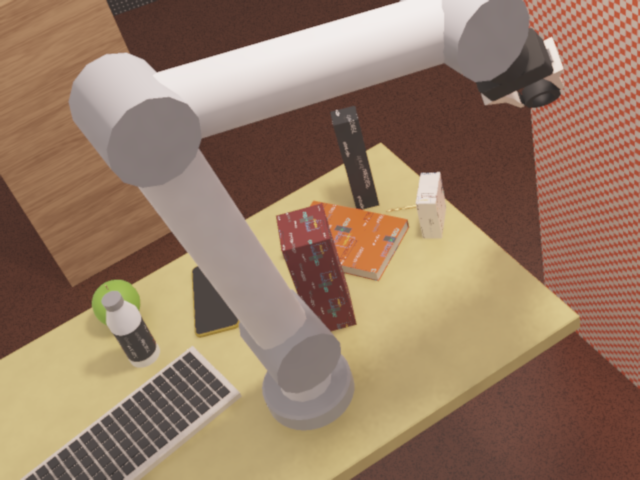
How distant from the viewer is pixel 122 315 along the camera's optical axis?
4.475 ft

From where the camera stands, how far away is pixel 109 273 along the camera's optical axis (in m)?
2.742

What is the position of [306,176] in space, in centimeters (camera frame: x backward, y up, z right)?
(-284.4, 19.7, -4.2)

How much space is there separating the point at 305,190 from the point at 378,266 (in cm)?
26.1

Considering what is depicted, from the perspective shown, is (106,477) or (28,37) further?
(28,37)

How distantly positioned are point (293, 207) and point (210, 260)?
578 mm

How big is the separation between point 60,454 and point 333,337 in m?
0.456

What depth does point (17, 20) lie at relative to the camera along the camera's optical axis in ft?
7.245

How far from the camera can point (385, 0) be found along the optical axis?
3.433 m

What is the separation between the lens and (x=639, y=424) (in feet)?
6.631

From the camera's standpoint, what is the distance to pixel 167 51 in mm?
3531

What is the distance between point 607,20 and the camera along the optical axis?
149.0cm

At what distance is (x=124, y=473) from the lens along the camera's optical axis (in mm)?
1292

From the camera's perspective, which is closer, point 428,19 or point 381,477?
point 428,19

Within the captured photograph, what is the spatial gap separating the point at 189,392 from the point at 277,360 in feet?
0.784

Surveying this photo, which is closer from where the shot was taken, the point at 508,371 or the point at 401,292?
the point at 508,371

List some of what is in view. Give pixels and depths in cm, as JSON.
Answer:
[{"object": "bottle", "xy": [130, 330], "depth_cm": 137.8}]

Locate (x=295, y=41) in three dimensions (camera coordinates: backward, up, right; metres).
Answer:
(-0.941, 0.204, -0.025)
